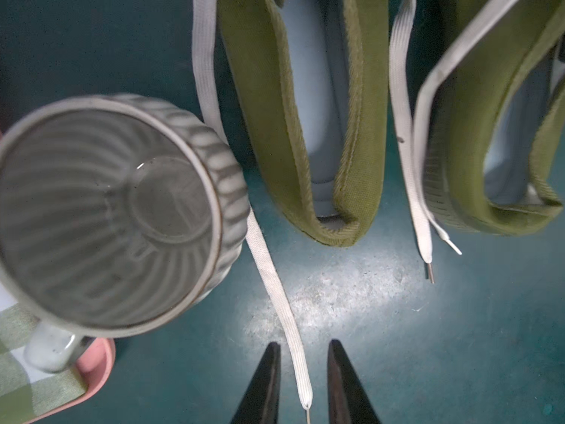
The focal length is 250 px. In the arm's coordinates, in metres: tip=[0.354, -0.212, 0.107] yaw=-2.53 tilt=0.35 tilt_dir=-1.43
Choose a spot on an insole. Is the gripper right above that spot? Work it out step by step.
Insole: pixel (312, 19)
Where the gripper would land: (282, 268)
Gap right in the picture ≈ 0.020 m
Gap up in the picture ≈ 0.156 m
Picture right, in the arm's axes = (cos(yaw), sin(yaw)) = (cos(-2.53), sin(-2.53)) = (-0.819, -0.574)
Picture up, in the arm's axes = (-sin(yaw), cos(yaw)) = (0.574, -0.819)
Move = gap right · picture right + gap up · picture up = 0.020 · (-0.819, -0.574) + 0.156 · (0.574, -0.819) = (0.073, -0.139) m
Target = tip + move = (0.354, -0.212) + (0.073, -0.139) = (0.427, -0.351) m
Length of the move = √(0.073² + (-0.139)²) = 0.157 m
Lined up (within 0.02 m)? 0.157 ≥ 0.02, so no
